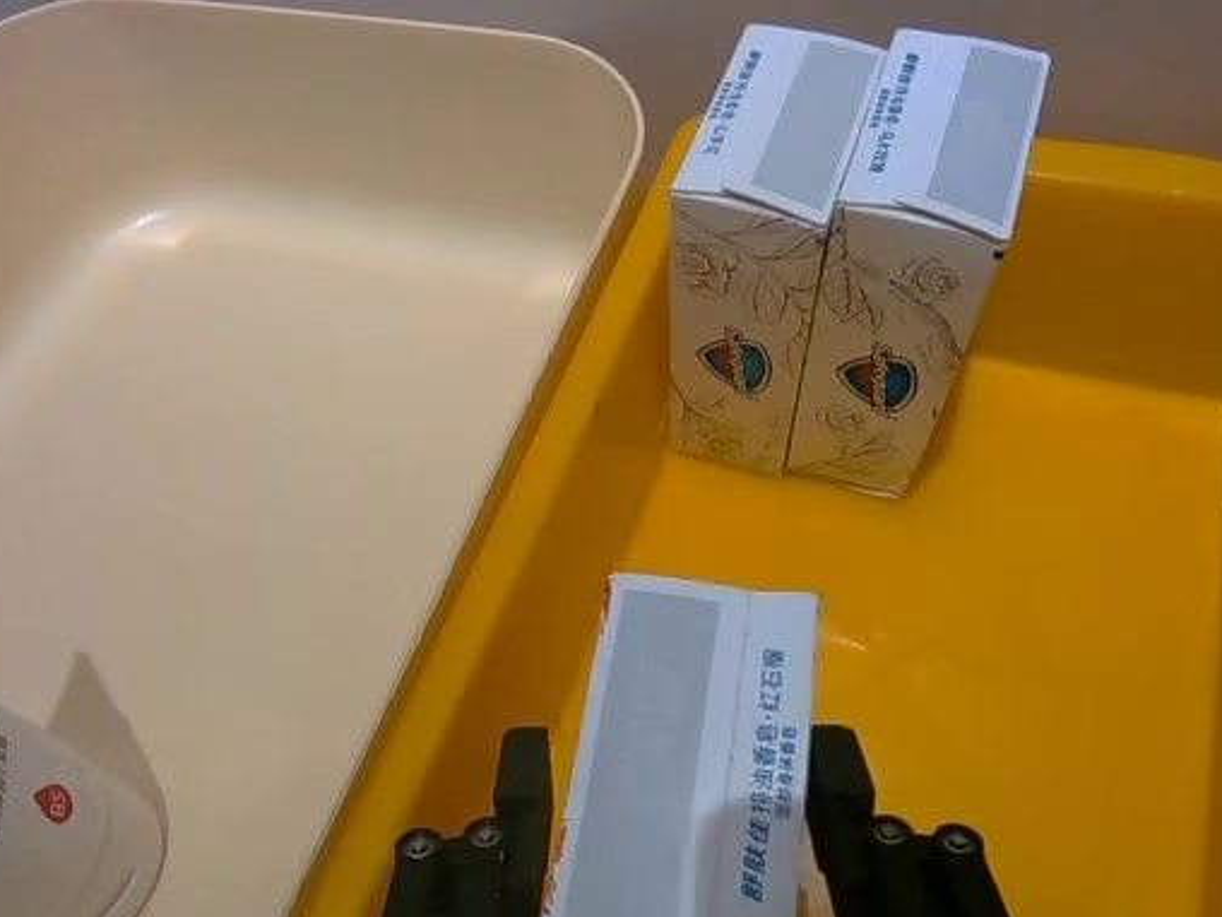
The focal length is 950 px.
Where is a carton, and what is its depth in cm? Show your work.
Pixel: (920, 237)
Edges: (828, 240), (989, 280)
Apparent span = √((989 - 828)² + (280 - 240)²) = 166 px
Physical span ≈ 3.4 cm
Depth = focal length × physical span / apparent span = 950 × 3.4 / 166 = 19.5 cm
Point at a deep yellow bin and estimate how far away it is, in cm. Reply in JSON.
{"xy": [1102, 646], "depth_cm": 24.7}
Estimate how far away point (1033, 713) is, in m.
0.241
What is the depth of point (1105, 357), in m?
0.277
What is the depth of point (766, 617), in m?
0.151
